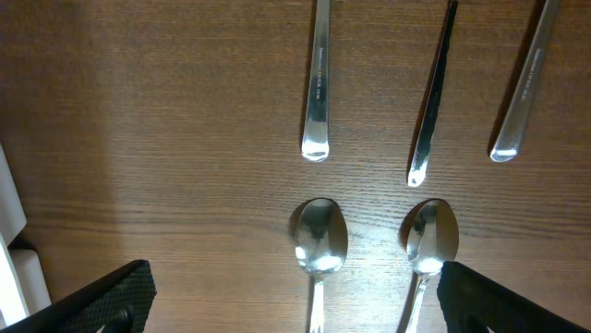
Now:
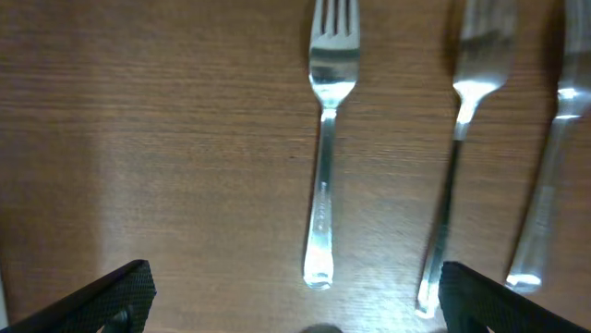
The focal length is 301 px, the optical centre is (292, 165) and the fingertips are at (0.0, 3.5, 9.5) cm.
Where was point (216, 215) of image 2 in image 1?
[215, 90]
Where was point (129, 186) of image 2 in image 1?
[125, 59]
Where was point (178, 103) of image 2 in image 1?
out of view
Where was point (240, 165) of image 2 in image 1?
[237, 33]
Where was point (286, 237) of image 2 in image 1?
[285, 110]
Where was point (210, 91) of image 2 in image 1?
out of view
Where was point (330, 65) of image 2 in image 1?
out of view
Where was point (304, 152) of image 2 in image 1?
[300, 17]
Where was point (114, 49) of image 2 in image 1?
out of view
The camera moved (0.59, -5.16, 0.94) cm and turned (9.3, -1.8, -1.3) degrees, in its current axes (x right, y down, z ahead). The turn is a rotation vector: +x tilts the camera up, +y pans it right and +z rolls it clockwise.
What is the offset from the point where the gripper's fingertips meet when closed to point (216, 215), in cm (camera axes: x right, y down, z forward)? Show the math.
In image 1: (215, 90)
Lens distortion: small
Corrected for the turn = (215, 90) rotated by (-9.3, 1.8, 1.3) degrees = (228, 139)
Parallax in y = 139 - 215 = -76 px
Pixels from centre = 139 - 165 = -26 px
Depth = (focal length · move down - pixels from centre · move ahead) / parallax = (301 · (-5.16) - (-26) · 0.94) / (-76) = (-1553.16 - (-24.44)) / (-76) = -1528.72 / (-76) = 20.1 cm
Right of the camera = (x - centre x) · depth / focal length = (216 - 292) · 20.1 / 301 = -5.1 cm
Down from the camera = (y - centre y) · depth / focal length = (215 - 165) · 20.1 / 301 = 3.3 cm
Offset = (right, down, depth) - fingertips = (-5.1, 3.3, 20.1) - (0.0, 3.5, 9.5) = (-5.1, -0.2, 10.6) cm
Between the fingers? no
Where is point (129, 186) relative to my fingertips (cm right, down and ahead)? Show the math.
In image 1: (125, 59)
Lens distortion: small
Corrected for the turn = (125, 59) rotated by (-9.3, 1.8, 1.3) degrees = (146, 109)
Parallax in y = 109 - 186 = -77 px
Pixels from centre = 109 - 165 = -56 px
Depth = (focal length · move down - pixels from centre · move ahead) / parallax = (301 · (-5.16) - (-56) · 0.94) / (-77) = (-1553.16 - (-52.64)) / (-77) = -1500.52 / (-77) = 19.5 cm
Right of the camera = (x - centre x) · depth / focal length = (129 - 292) · 19.5 / 301 = -10.6 cm
Down from the camera = (y - centre y) · depth / focal length = (186 - 165) · 19.5 / 301 = 1.4 cm
Offset = (right, down, depth) - fingertips = (-10.6, 1.4, 19.5) - (0.0, 3.5, 9.5) = (-10.6, -2.1, 10.0) cm
Between the fingers? no
